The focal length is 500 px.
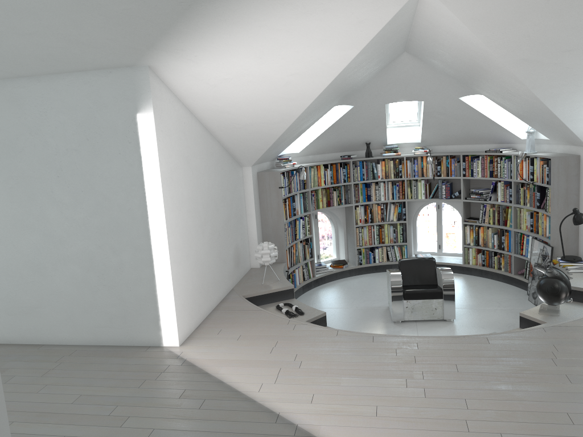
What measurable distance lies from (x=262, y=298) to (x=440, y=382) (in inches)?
112

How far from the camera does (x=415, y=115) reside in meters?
21.1

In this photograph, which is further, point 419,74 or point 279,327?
point 419,74

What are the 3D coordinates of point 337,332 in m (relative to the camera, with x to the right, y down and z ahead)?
(0.44, 1.25, 4.87)

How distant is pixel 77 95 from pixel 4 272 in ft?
6.45

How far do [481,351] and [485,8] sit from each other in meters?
2.74

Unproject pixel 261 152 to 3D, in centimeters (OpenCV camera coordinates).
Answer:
(-39, -66, 655)

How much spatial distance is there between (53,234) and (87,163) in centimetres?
80

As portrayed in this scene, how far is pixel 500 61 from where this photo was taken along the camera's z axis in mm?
4295

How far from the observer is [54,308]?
5002 mm

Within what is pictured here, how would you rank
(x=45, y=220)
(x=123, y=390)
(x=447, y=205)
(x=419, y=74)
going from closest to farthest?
(x=123, y=390) < (x=45, y=220) < (x=419, y=74) < (x=447, y=205)

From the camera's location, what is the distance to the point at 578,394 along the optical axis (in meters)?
3.55

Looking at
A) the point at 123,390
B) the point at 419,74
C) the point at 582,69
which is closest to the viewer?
the point at 123,390

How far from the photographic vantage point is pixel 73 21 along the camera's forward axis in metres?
3.80

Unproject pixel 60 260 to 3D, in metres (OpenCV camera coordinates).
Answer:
(-2.25, 0.55, 4.90)

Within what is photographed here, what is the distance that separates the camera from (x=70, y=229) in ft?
15.8

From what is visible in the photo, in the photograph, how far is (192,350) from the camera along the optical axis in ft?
15.5

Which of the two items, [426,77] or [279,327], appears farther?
[426,77]

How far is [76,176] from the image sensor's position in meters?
4.72

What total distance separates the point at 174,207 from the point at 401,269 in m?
3.61

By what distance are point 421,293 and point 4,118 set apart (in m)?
5.19

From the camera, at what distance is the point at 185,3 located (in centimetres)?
358

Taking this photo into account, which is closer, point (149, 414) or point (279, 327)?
point (149, 414)
